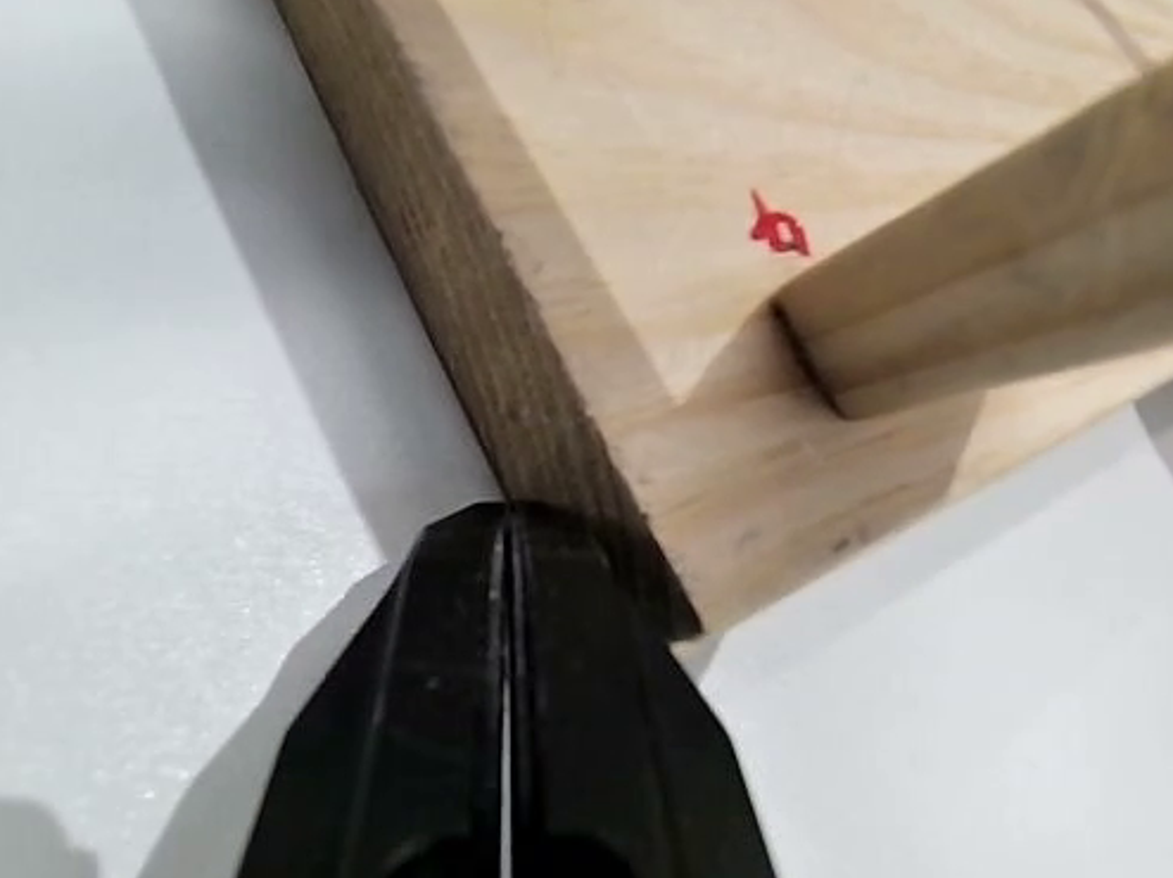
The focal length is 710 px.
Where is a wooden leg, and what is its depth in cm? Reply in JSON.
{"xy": [1119, 236], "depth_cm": 6.3}
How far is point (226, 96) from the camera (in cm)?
10.8
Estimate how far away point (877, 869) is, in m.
0.103
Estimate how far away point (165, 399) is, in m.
0.089
